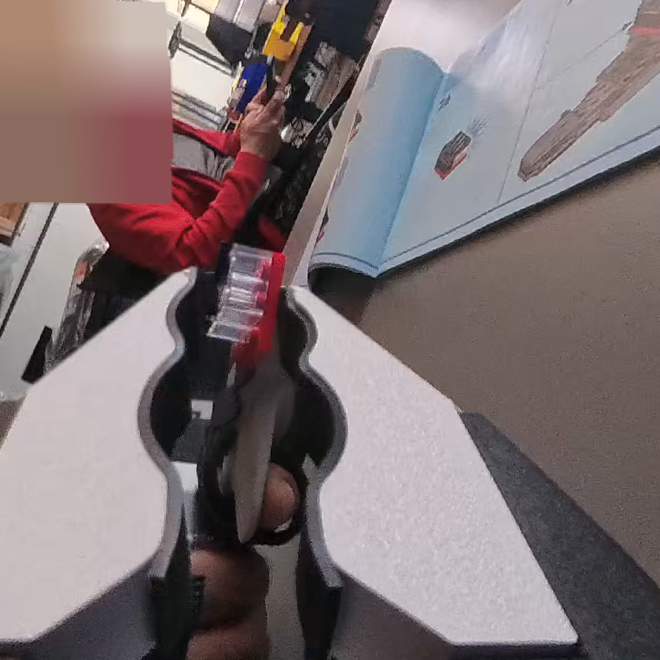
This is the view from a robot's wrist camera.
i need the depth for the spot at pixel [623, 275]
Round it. 17 centimeters
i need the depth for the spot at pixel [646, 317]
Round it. 16 centimeters
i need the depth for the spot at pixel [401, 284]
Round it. 30 centimeters
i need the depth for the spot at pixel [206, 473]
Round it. 23 centimeters
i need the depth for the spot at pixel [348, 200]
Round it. 34 centimeters
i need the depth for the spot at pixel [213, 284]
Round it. 15 centimeters
